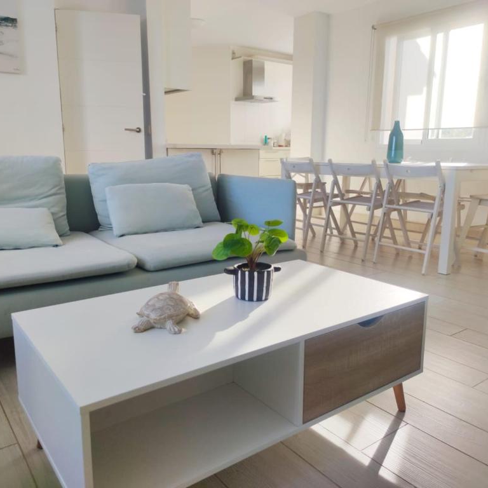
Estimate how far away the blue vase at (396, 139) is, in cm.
373.6
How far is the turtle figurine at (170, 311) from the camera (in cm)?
114.6
